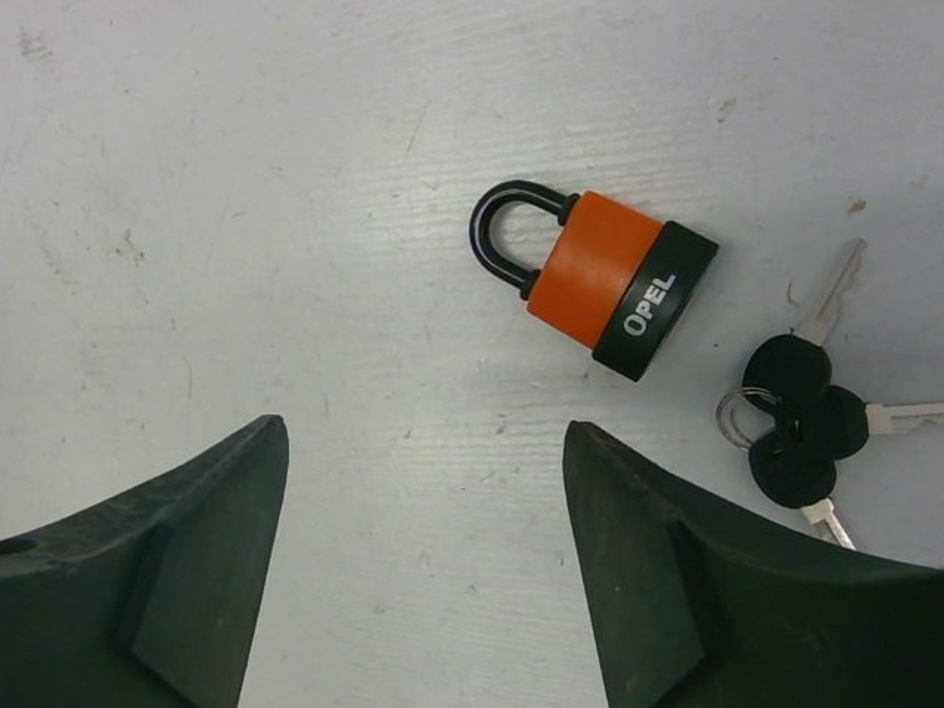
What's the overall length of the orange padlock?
Approx. 7.3 centimetres
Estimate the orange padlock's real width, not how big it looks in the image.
Approx. 4.0 centimetres
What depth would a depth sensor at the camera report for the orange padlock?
Approx. 18.5 centimetres
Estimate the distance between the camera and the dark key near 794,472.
Approx. 19.2 centimetres
